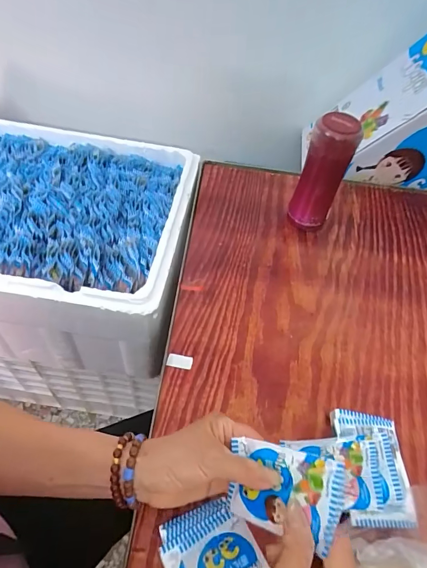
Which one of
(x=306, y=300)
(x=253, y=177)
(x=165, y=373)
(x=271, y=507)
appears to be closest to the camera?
(x=271, y=507)

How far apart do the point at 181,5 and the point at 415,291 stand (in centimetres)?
51.2

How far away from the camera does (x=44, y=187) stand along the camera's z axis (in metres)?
0.67

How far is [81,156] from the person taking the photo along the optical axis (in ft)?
2.40

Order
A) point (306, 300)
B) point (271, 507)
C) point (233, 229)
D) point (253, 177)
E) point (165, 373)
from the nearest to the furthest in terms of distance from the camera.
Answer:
point (271, 507), point (165, 373), point (306, 300), point (233, 229), point (253, 177)

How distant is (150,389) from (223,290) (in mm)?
401

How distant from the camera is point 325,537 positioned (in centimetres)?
25.7

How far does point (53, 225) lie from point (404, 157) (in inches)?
26.08

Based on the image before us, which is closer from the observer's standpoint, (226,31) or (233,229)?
(226,31)

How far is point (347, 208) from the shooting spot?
0.68 metres

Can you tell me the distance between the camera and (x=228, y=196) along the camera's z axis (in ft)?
2.23

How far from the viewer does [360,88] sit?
78.1cm

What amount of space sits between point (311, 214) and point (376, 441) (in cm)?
36.7

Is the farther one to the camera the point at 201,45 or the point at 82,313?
the point at 201,45

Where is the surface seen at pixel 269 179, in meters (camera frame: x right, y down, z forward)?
(0.111, -0.207, 0.715)

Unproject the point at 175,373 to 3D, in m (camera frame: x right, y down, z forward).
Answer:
(-0.049, 0.114, 0.460)

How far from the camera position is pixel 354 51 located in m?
0.65

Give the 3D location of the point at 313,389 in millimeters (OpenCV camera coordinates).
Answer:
(128, 135, 461)

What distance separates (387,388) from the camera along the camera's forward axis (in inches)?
18.62

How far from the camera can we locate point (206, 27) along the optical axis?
478mm

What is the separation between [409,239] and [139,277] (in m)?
0.48

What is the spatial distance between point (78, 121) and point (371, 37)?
730 mm
